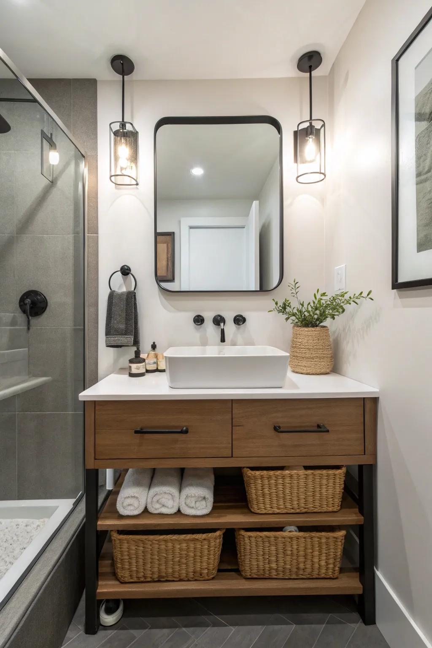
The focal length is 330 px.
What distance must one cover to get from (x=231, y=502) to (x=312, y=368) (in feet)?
2.12

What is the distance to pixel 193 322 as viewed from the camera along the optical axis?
1.70 meters

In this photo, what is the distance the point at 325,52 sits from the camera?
5.02ft

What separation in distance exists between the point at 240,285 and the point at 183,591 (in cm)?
127

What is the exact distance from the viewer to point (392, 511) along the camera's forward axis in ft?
3.61

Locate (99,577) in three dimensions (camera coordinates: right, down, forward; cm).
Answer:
(-43, 94, 122)

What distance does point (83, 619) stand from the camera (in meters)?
1.21

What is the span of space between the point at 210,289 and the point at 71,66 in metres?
1.27

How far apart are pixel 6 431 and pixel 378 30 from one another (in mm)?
2195

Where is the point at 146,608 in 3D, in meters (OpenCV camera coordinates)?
(-0.27, 1.08, 1.26)

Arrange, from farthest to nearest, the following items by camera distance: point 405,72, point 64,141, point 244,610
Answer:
point 64,141 → point 244,610 → point 405,72

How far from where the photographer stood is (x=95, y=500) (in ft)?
3.82

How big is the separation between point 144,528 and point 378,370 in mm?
1004

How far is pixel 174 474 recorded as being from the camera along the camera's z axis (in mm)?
1255

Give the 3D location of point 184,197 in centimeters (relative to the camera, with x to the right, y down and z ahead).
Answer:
(-16, -64, 166)

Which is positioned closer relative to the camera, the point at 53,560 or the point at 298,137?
the point at 53,560

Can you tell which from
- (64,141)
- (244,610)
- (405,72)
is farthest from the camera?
(64,141)

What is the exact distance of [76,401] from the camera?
161 cm

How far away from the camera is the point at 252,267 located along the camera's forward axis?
167 centimetres

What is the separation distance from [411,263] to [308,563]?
1103 mm

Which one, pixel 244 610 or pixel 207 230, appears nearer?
pixel 244 610

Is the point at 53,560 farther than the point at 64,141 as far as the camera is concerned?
No

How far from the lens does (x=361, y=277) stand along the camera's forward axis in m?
1.33
